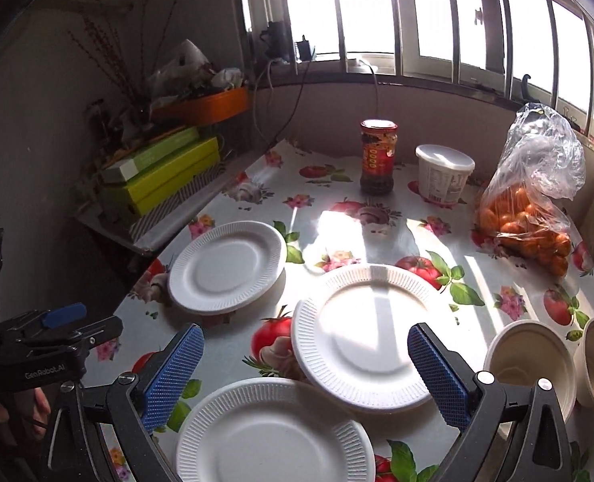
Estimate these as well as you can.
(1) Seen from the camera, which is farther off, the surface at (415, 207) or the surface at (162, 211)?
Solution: surface at (162, 211)
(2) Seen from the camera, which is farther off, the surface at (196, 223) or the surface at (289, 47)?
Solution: surface at (289, 47)
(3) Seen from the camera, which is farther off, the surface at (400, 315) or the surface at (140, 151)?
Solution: surface at (140, 151)
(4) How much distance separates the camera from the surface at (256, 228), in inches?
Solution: 14.8
